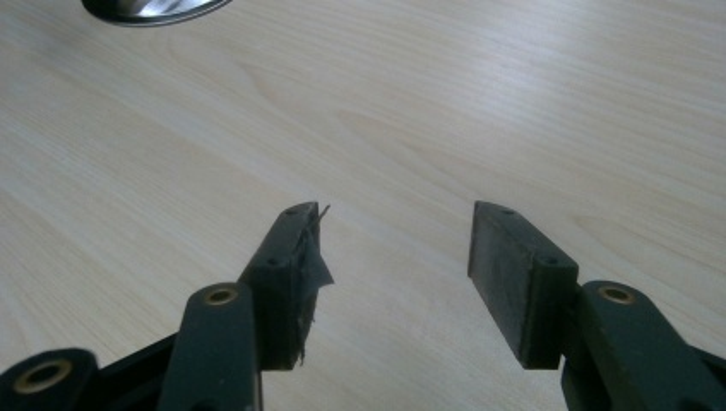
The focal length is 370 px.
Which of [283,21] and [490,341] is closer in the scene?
[490,341]

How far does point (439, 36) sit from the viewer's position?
0.254 meters

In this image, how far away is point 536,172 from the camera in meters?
0.195

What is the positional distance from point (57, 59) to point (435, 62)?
270 mm

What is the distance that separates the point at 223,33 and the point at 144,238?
165mm

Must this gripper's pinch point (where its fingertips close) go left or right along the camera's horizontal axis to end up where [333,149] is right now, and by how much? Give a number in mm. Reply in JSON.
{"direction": "left", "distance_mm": 25}

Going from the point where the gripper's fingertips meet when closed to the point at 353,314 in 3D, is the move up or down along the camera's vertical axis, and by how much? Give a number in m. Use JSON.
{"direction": "down", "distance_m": 0.042}

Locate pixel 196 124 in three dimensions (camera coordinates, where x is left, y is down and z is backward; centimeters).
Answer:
(10.2, -5.0, -22.8)

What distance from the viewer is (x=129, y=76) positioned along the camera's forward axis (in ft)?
0.831

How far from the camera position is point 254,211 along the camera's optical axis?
19.5cm

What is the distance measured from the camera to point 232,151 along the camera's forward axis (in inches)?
8.50

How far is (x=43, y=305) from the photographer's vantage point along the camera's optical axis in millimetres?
176

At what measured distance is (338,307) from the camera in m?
0.167

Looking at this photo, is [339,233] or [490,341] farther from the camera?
[339,233]

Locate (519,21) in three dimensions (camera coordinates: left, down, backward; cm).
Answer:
(-10.9, -12.7, -25.6)

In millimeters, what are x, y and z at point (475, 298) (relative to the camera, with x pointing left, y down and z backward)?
(-50, 42, -165)

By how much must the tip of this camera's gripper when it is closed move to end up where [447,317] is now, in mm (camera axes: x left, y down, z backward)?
(-28, 43, -50)

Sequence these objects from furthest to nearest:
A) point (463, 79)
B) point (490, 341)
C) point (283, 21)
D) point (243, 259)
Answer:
point (283, 21)
point (463, 79)
point (243, 259)
point (490, 341)

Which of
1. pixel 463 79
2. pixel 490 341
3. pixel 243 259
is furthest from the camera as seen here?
pixel 463 79

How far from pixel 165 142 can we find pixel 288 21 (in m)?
0.128

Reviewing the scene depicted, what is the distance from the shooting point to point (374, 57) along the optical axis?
9.76 inches

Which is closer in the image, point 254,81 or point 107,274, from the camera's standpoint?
point 107,274

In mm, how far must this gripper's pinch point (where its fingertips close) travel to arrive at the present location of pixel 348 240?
73

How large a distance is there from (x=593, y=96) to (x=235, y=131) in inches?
8.39

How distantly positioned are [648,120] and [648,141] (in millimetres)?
15

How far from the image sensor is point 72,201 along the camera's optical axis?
0.205 metres

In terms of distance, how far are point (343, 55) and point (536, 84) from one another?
125 mm
